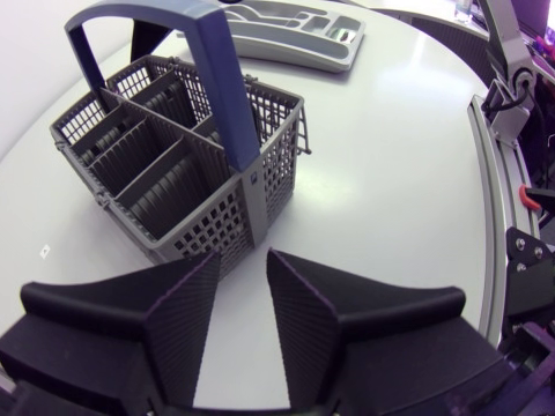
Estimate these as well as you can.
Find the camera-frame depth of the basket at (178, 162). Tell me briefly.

Around 199 mm.

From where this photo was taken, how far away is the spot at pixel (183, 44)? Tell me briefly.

The camera is 513 mm from the spot at pixel (183, 44).

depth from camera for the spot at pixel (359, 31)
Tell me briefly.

I'd say 466 mm.

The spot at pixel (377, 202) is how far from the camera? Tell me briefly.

Its depth is about 276 mm.

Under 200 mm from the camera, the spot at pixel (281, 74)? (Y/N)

N

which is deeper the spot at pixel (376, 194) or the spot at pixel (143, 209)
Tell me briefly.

The farther one is the spot at pixel (376, 194).

